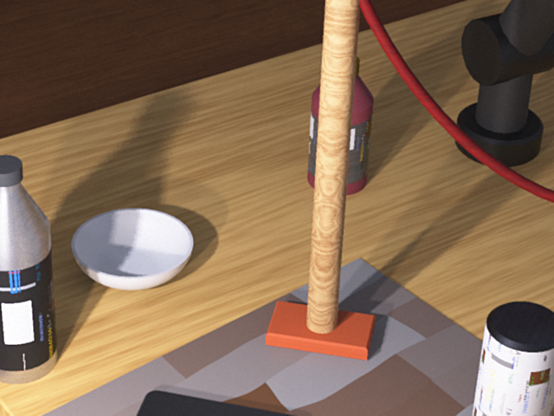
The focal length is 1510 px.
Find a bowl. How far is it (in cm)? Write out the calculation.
Pixel: (132, 248)
Edges: (72, 249), (191, 249)
Apparent size = 191 − 72 = 119 px
Actual size ≈ 11.6 cm
Depth = focal length × actual size / apparent size = 1510 × 11.6 / 119 = 147.2 cm
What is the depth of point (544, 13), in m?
1.544
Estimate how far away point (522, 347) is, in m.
1.224
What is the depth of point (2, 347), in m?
1.324
